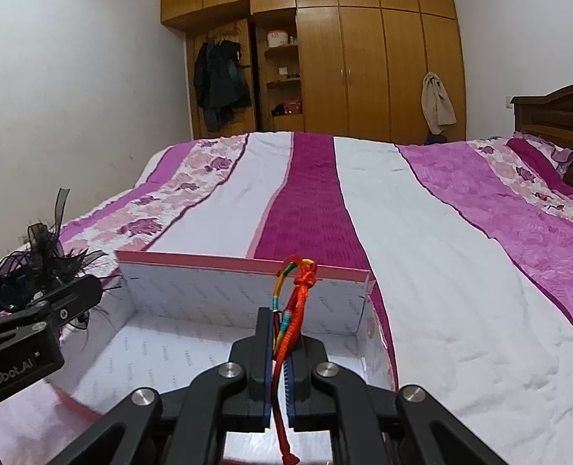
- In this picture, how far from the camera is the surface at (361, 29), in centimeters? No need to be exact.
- Close to 197cm.
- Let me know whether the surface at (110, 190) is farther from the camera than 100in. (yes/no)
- no
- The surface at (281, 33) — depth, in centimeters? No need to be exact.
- The surface at (281, 33) sits about 233cm away.
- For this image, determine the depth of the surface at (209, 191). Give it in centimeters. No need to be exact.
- Looks like 81cm.
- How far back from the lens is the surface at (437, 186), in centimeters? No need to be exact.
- Maybe 82cm.
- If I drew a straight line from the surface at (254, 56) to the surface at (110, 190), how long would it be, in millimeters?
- Best guess: 2010mm.
